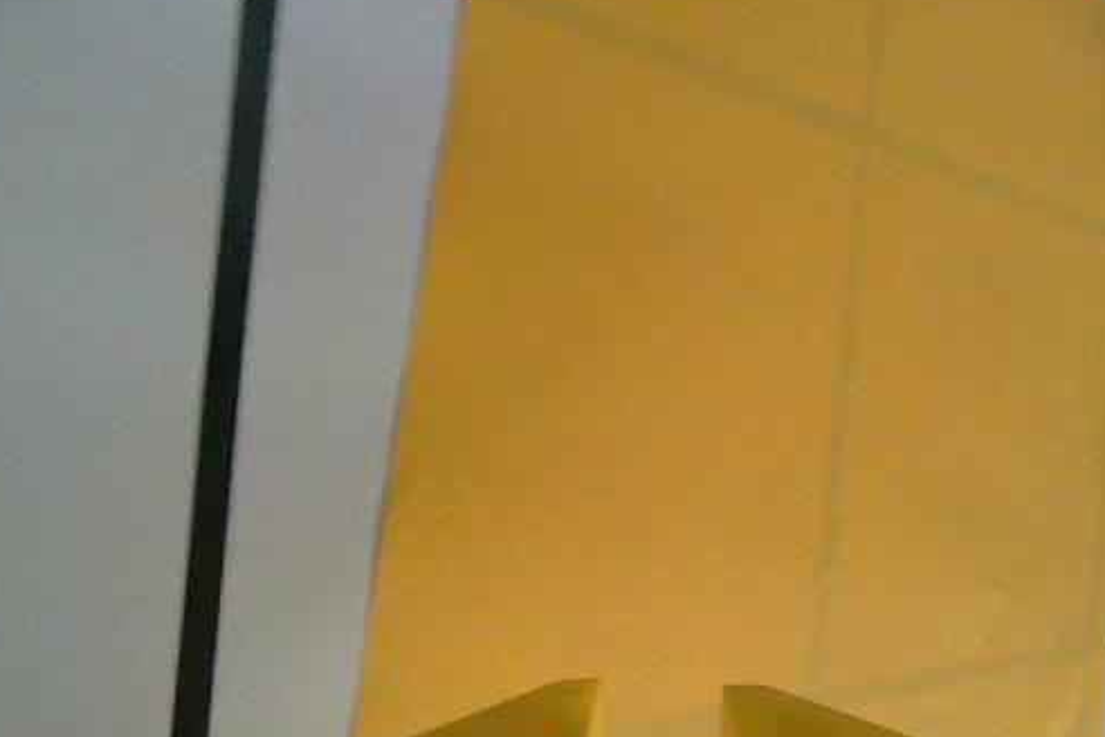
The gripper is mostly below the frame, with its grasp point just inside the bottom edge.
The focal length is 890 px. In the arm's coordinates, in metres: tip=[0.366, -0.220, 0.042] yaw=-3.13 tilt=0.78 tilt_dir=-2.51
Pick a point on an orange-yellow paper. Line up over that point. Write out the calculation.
Orange-yellow paper: at (773, 398)
Going straight down, the gripper lands at: (509, 650)
Gap right in the image ≈ 0.048 m
Gap up in the image ≈ 0.032 m
Image right, in the arm's axes = (cos(yaw), sin(yaw)) = (cos(-3.13), sin(-3.13)) = (-1.000, -0.012)
Image up, in the arm's axes = (-sin(yaw), cos(yaw)) = (0.012, -1.000)
Move = gap right × image right + gap up × image up = 0.048 × (-1.000, -0.012) + 0.032 × (0.012, -1.000) = (-0.048, -0.033) m
Target = tip + move = (0.366, -0.220) + (-0.048, -0.033) = (0.318, -0.253) m
Distance to move = √((-0.048)² + (-0.033)²) = 0.058 m
Lined up before the move (within 0.02 m)? 0.058 ≥ 0.02, so no
